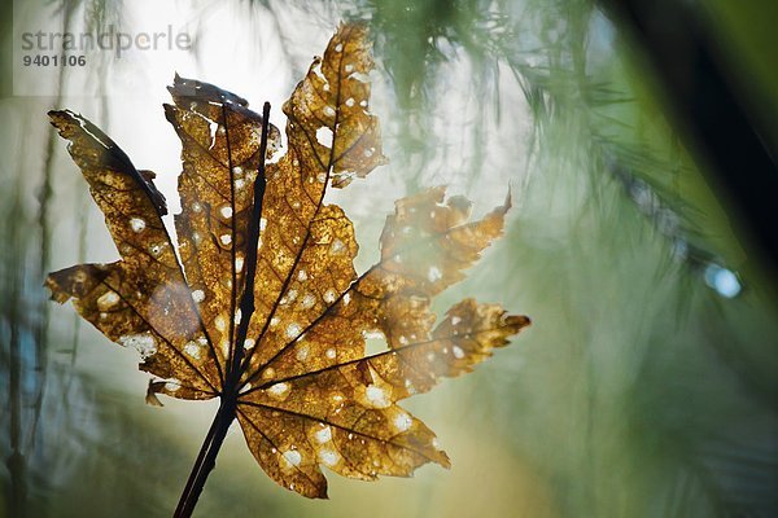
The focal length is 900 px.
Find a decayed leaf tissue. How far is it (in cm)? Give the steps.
Pixel: (284, 277)
Edge pixels: (66, 110), (447, 464)
Size in the image = √((447 − 66)² + (464 − 110)²) = 520 px
Real size ≈ 8.0 cm
Distance = focal length × real size / size in the image = 900 × 8.0 / 520 = 13.8 cm
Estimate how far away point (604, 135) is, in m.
0.156
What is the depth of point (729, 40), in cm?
14.2
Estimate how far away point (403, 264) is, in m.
0.139
